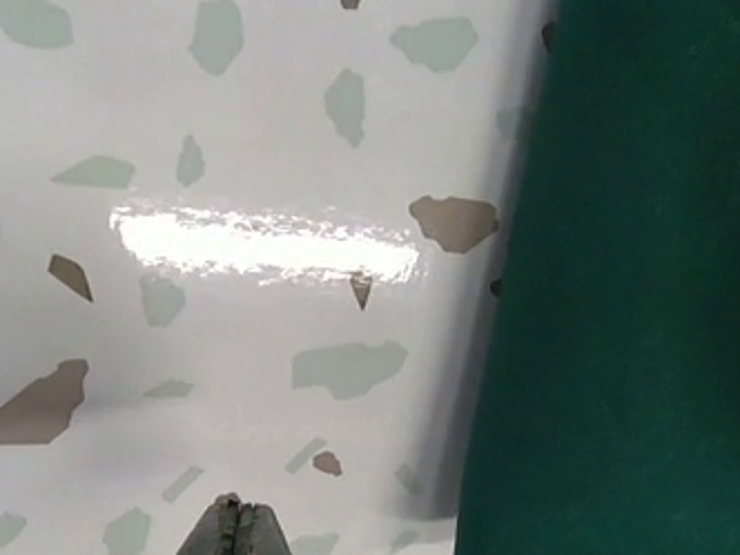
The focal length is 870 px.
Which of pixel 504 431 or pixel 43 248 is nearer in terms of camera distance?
pixel 43 248

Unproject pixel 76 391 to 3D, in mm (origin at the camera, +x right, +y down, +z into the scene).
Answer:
(-56, 22, 160)

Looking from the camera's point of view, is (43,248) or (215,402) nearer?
(43,248)

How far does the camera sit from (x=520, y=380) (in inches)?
7.20

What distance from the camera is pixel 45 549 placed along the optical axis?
170 millimetres

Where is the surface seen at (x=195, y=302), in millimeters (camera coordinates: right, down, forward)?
(-33, 5, 164)

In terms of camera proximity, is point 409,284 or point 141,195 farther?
point 409,284

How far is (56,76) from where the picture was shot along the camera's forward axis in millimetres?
139

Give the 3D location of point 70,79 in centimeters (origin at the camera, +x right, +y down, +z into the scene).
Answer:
(-4.8, -3.2, 14.0)

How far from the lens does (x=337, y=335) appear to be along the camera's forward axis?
0.588 ft

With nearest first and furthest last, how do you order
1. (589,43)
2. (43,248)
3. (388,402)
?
1. (43,248)
2. (589,43)
3. (388,402)

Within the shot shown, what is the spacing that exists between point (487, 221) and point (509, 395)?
0.037 meters

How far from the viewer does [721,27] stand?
0.162 meters

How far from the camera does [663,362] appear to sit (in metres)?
0.178

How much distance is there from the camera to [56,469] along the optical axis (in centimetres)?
16.4

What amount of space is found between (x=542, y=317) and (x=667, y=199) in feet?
0.106

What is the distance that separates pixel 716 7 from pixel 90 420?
0.136 metres

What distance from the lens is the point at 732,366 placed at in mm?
187

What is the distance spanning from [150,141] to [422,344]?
7.4 cm

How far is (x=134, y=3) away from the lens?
0.461 ft

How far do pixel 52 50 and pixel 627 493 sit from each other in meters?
0.141

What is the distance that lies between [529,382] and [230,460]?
6.5cm

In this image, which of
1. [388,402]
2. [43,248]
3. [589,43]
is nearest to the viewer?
[43,248]
